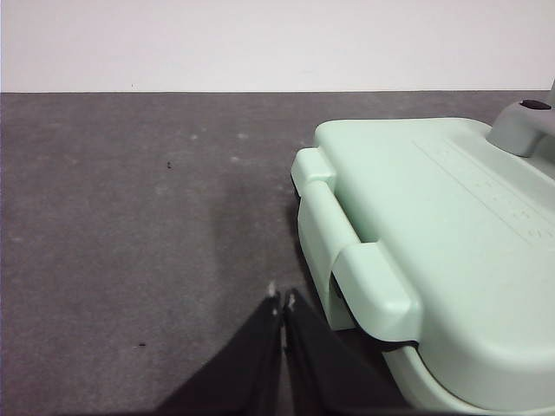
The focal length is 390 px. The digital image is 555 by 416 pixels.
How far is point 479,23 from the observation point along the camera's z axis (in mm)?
714

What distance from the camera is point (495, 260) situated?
19.2 centimetres

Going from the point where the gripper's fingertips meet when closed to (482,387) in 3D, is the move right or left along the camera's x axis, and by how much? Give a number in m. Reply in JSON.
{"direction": "right", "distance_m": 0.076}

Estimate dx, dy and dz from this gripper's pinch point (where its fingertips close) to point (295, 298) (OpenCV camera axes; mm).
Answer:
(2, -4, -12)

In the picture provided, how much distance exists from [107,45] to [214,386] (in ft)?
2.109

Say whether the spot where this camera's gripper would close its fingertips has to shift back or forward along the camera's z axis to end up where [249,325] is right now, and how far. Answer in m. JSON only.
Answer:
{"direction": "back", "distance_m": 0.027}

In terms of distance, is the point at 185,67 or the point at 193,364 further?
the point at 185,67

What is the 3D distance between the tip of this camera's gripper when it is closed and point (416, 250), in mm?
99

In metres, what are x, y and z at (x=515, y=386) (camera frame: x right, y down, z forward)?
(0.088, 0.068, 0.150)

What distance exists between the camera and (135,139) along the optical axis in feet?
1.616

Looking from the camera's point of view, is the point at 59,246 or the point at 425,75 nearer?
the point at 59,246

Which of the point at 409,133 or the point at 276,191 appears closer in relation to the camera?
the point at 409,133

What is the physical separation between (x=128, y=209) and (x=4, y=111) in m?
0.331

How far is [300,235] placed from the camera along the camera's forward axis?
0.296 m

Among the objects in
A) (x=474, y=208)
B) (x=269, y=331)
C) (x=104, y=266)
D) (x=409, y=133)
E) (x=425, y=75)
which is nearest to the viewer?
(x=269, y=331)

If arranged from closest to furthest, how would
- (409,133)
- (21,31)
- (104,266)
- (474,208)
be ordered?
1. (474,208)
2. (104,266)
3. (409,133)
4. (21,31)

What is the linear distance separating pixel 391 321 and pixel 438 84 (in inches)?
27.56

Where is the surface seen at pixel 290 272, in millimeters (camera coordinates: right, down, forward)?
(5, 51, 311)

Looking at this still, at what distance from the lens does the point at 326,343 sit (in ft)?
0.285

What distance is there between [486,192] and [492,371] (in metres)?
0.130

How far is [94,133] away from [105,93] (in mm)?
169

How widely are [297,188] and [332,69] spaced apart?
1.551ft

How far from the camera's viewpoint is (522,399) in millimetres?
153

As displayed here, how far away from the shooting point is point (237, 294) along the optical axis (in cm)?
28.8

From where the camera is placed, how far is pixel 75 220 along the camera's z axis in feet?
1.146

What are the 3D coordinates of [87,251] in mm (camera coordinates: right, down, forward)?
(-157, 35, 317)

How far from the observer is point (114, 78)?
2.041ft
